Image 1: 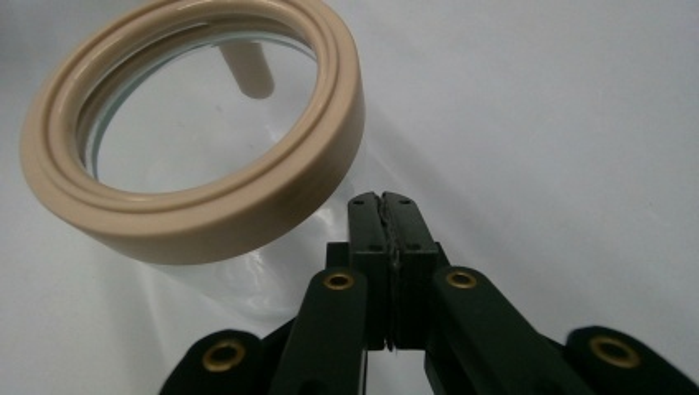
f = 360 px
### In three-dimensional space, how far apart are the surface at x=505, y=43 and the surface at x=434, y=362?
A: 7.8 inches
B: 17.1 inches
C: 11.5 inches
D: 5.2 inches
A

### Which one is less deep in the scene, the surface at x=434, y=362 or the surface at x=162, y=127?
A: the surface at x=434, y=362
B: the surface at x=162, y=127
A

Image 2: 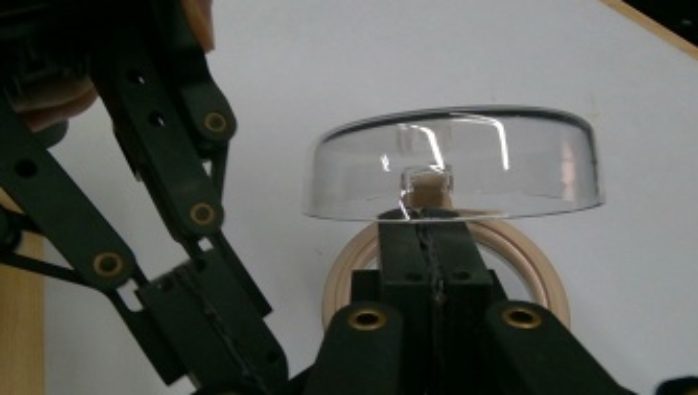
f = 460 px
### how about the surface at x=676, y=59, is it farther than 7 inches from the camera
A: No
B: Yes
B

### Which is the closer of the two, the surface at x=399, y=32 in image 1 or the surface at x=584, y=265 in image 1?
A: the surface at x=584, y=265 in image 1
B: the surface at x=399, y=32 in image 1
A

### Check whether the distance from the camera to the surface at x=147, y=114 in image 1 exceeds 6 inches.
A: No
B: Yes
B

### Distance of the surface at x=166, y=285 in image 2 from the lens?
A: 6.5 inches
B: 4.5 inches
B

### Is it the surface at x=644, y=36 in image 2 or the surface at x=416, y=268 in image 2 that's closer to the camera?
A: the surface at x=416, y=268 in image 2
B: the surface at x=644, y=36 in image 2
A

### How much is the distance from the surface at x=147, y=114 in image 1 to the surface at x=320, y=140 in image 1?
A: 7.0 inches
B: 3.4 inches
A

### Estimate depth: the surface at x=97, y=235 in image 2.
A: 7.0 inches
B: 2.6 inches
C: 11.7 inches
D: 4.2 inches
D

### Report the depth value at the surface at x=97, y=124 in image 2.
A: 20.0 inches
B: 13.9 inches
B

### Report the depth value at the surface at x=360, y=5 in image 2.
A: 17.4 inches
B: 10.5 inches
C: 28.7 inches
A

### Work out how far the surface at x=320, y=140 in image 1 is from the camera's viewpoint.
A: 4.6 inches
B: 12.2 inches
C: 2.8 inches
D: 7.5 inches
C

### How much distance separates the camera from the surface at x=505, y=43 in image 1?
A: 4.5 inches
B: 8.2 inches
B

